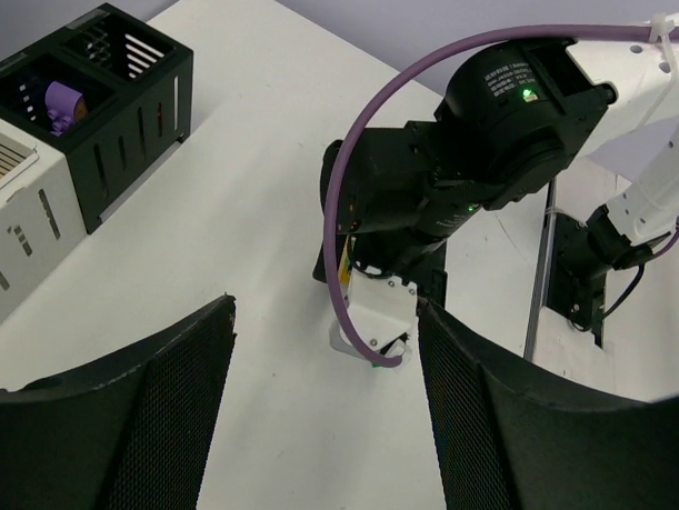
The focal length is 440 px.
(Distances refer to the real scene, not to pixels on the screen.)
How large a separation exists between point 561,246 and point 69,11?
0.75m

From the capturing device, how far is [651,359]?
654mm

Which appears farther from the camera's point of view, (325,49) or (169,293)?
(325,49)

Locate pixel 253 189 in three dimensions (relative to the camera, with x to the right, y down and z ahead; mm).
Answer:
(-110, -85, 563)

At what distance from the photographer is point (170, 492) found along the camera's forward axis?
3.83 inches

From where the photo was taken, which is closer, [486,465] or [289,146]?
[486,465]

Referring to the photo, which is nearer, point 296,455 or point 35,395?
point 35,395

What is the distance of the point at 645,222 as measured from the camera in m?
0.51

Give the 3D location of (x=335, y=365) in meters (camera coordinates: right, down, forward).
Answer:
(-0.005, 0.121, 0.481)

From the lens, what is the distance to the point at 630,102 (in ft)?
0.82

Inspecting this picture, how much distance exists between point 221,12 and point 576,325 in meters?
0.74

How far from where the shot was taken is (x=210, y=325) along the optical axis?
0.12m

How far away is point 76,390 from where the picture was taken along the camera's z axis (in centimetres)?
7.0

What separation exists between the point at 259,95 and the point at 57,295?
39.3 cm

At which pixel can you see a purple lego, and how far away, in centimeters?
[63,99], 42.7 centimeters

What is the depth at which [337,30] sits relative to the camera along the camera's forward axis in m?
0.82

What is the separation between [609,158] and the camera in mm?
829

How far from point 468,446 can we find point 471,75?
0.22m
